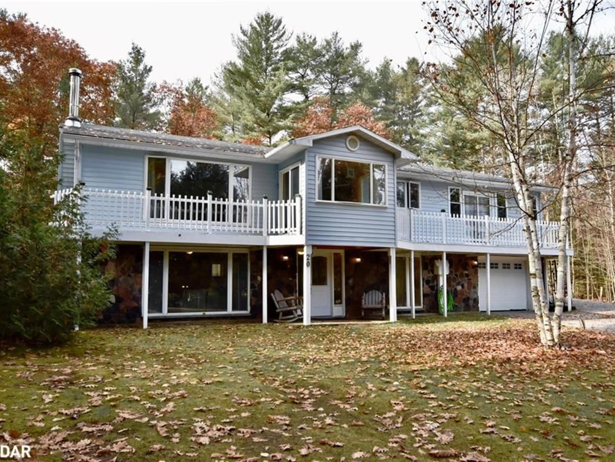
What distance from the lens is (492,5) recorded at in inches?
314

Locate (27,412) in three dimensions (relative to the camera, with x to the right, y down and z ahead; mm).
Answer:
(-2482, 1609, 3929)

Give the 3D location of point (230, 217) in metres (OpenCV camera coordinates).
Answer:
(-2.02, -0.37, 11.65)

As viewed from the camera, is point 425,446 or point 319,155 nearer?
point 425,446

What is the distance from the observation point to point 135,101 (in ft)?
80.2

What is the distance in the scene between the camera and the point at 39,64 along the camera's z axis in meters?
19.4

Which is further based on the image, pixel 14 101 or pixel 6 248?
pixel 14 101

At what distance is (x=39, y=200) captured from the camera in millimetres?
7304

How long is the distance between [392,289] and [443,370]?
251 inches

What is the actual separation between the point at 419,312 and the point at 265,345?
869cm

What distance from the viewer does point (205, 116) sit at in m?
25.1

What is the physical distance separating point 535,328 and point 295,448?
9.45 meters

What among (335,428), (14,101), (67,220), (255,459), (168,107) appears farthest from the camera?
(168,107)

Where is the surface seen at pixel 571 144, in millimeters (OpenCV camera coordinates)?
(4950, -1620, 8252)

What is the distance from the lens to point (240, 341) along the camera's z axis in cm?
855

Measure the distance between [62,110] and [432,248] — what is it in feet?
53.2

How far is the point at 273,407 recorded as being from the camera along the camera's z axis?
454cm

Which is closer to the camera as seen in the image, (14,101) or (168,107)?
(14,101)

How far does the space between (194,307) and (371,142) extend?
22.4 ft

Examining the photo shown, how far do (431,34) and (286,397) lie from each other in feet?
23.2

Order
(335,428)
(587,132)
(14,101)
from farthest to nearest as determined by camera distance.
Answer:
(14,101)
(587,132)
(335,428)

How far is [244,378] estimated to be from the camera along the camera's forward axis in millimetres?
5625

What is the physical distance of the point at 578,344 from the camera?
884cm
